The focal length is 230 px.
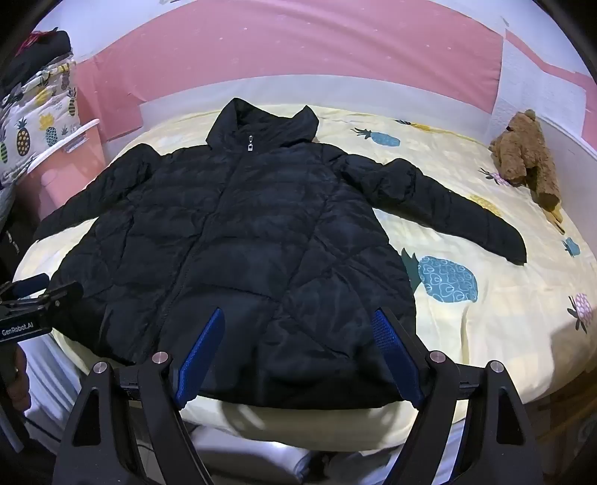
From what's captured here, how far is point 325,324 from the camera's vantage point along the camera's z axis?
20.5 centimetres

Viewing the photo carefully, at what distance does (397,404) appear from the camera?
16.6cm

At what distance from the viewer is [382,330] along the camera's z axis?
0.098 metres

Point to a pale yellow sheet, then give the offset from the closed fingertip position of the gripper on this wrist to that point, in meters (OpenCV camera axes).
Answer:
[485,317], offset (0.267, 0.058, 0.104)

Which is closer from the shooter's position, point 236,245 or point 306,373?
point 306,373

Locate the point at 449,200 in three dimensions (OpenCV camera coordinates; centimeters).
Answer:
(30.1, -9.9, 37.0)

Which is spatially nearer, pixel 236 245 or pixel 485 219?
pixel 236 245

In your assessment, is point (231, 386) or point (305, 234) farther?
point (305, 234)

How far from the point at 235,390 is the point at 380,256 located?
0.210 m

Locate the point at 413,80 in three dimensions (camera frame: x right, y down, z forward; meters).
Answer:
(0.470, -0.687, 0.643)

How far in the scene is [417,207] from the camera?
35.1 cm

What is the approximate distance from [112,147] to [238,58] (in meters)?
0.948

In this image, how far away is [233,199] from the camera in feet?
1.173

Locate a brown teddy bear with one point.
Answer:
[526,157]

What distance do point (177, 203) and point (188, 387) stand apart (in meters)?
0.351

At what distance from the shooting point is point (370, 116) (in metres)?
0.774

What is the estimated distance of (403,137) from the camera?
68.7cm

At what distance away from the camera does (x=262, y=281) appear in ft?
0.758

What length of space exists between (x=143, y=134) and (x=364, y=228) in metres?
0.991
